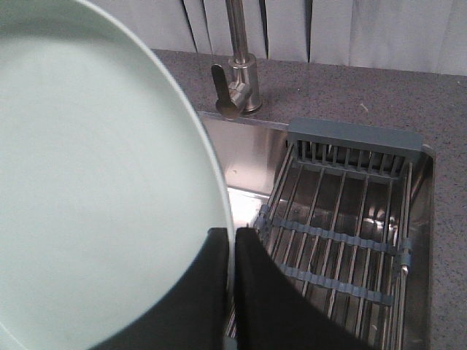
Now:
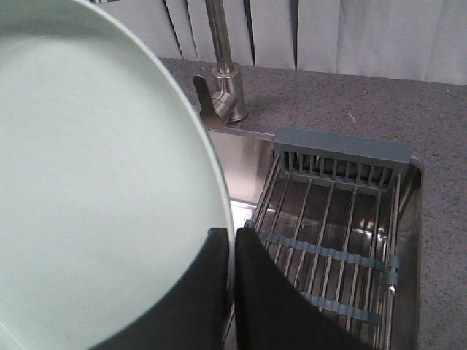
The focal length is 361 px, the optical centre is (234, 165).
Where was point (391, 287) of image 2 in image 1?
[404, 268]
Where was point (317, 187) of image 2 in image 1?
[329, 176]
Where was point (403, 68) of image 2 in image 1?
[414, 60]
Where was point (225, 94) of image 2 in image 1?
[241, 84]
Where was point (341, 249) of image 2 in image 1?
[353, 235]
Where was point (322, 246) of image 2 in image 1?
[335, 231]
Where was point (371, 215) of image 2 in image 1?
[382, 204]
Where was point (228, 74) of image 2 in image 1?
[244, 64]
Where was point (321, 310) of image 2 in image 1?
[334, 292]
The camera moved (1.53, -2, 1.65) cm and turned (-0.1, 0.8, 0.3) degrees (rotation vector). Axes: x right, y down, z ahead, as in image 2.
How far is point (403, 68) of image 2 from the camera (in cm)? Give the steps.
In image 1: (414, 60)
Lens distortion: small
With the camera's turn undone = (414, 60) rotated by (0.1, -0.8, -0.3) degrees = (407, 59)
Disparity in y = 59 − 68 = -9 px, too small to triangulate
Depth by eye ≈ 59.9 cm
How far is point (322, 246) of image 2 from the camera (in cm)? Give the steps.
In image 1: (335, 231)
Lens distortion: small
With the camera's turn undone = (335, 231) rotated by (0.1, -0.8, -0.3) degrees = (330, 230)
Disparity in y = 230 − 246 = -16 px
Pixels from centre = 230 − 165 = 65 px
Depth = (focal length × move down − pixels from centre × move ahead) / disparity = (361 × (-2) − 65 × 1.65) / (-16) = (-722 − 107.25) / (-16) = -829.25 / (-16) = 51.8 cm
